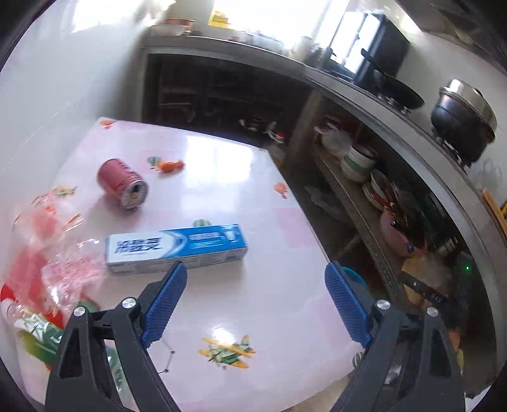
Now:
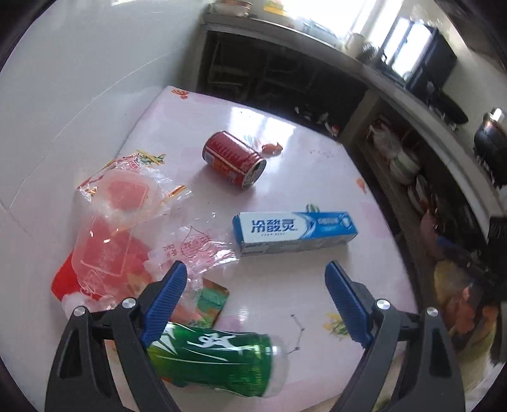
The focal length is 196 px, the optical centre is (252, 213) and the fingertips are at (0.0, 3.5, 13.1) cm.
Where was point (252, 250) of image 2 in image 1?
[120, 269]
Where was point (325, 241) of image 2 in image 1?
[202, 258]
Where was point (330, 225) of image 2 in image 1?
[207, 240]
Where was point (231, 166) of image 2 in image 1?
[112, 191]
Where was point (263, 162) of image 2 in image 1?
[142, 182]
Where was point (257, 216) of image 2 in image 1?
[126, 237]
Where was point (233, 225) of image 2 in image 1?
[108, 247]
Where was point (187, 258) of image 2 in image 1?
[68, 275]
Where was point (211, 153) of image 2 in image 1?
[102, 181]
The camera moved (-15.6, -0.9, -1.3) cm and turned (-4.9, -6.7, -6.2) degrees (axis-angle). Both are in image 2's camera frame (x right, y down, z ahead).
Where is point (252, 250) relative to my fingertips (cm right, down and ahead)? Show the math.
Match in image 1: (120, 269)
Lens distortion: too large to triangulate
Estimated depth ≈ 24.8 cm
Right of the camera = (x − centre x) × depth / focal length = (252 − 252) × 24.8 / 196 = 0.0 cm
Down from the camera = (y − centre y) × depth / focal length = (250 − 213) × 24.8 / 196 = 4.7 cm
From the fingertips = (right, down, depth) − fingertips = (0.0, 4.7, 24.8) − (0.0, 3.5, 13.1) = (0.0, 1.2, 11.7) cm
Between the fingers? no
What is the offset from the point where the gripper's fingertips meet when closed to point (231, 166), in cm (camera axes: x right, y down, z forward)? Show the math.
Match in image 1: (112, 191)
Lens distortion: too large to triangulate
Estimated depth ≈ 29.3 cm
Right of the camera ≈ -3.3 cm
Down from the camera ≈ -7.1 cm
From the fingertips = (right, down, depth) − fingertips = (-3.3, -7.1, 29.3) − (0.0, 3.5, 13.1) = (-3.3, -10.6, 16.2) cm
Between the fingers? no
